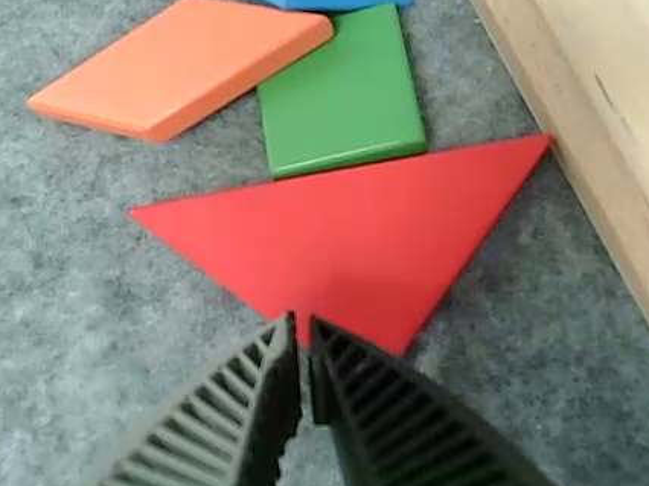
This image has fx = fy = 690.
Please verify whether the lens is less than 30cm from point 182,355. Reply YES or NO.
YES
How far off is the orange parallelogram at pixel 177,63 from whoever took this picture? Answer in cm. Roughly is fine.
17
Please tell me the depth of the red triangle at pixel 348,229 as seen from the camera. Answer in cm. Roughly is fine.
15
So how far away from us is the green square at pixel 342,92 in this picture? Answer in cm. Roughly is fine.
16
